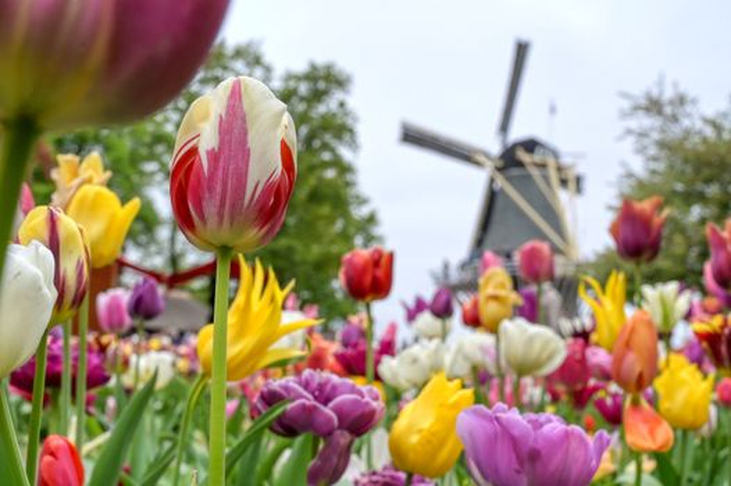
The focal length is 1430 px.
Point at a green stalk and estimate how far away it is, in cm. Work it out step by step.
Position in the image: (82, 372)
Edges: (79, 453), (89, 286)
Span in pixels = √((89 − 79)² + (453 − 286)²) = 167 px
Real span ≈ 9.7 cm
Depth = focal length × real span / span in pixels = 1430 × 9.7 / 167 = 83.1 cm
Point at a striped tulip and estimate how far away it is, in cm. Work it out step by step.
Position in the image: (234, 167)
Edges: (221, 247), (248, 78)
Span in pixels = √((248 − 221)² + (247 − 78)²) = 171 px
Real span ≈ 7.1 cm
Depth = focal length × real span / span in pixels = 1430 × 7.1 / 171 = 59.4 cm
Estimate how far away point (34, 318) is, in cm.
57.4
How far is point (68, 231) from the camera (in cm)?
66.6
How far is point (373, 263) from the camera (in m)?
1.092
